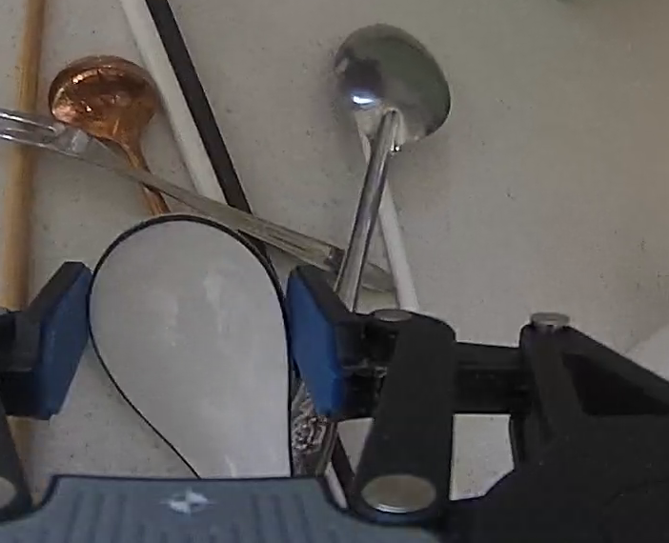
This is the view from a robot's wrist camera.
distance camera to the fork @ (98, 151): 18 cm
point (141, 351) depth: 15 cm
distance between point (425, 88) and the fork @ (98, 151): 10 cm
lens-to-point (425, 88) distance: 22 cm
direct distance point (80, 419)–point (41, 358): 6 cm
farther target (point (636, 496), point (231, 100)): point (231, 100)
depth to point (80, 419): 16 cm
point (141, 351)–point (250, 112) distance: 8 cm
